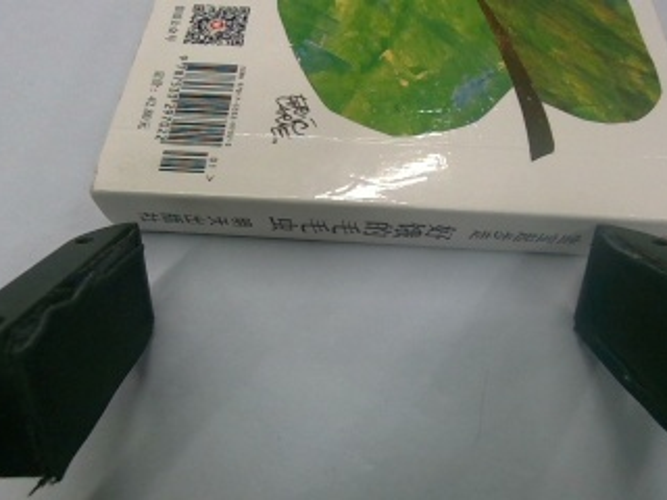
At what distance from the camera does the spot at (261, 376) appear? Depth: 92 millimeters.
Could you work out the distance between the spot at (159, 442) and the spot at (426, 363)? Around 55 millimeters, point to point.
Does the spot at (342, 213) sit beyond the 50 millimeters mark from the camera? Reply YES or NO. YES.
